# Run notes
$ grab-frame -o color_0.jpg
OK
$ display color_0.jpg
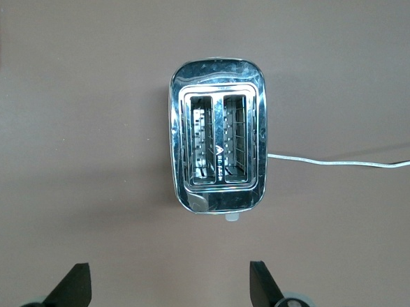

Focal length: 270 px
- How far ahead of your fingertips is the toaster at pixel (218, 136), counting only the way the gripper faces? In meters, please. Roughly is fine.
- It's 0.28 meters.
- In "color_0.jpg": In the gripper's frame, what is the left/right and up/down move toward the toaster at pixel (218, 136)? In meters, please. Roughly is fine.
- Move 0.06 meters right and 0.08 meters up.
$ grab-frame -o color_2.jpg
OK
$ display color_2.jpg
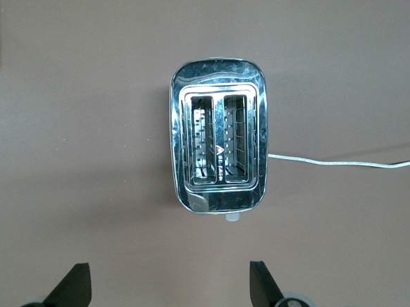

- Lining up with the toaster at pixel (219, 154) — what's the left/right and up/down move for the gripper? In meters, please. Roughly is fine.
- 0.06 meters right and 0.05 meters up, roughly.
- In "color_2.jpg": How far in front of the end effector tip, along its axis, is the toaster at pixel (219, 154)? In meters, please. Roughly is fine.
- Around 0.28 meters to go.
